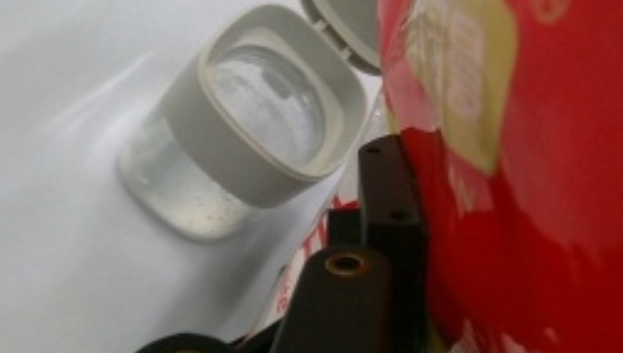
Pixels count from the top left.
Along the camera's viewing axis, the point at (30, 148) is 25.7 cm out.
The segment joining the point at (273, 87) and the point at (163, 106) has a length of 6.2 cm.
Straight-line distance, the point at (371, 28) to the point at (207, 72): 8.5 cm.
Given the point at (116, 74) and the point at (163, 106), the farther one from the lens is the point at (116, 74).
Between the point at (273, 87) and the point at (207, 72), the object deeper in the scene is the point at (273, 87).
